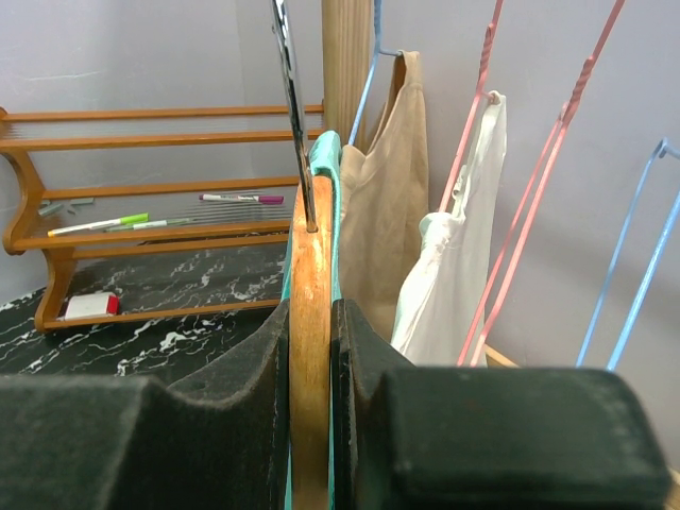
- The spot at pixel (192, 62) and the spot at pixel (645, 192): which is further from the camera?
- The spot at pixel (192, 62)
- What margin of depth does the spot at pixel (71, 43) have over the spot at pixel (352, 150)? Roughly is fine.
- 296 millimetres
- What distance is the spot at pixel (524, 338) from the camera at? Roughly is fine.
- 638 millimetres
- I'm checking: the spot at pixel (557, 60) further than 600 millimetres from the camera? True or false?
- False
